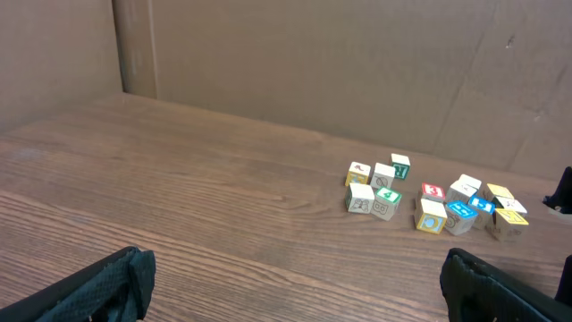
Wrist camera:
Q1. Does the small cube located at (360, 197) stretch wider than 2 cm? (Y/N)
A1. Y.

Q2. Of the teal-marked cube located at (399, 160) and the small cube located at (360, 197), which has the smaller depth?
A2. The small cube.

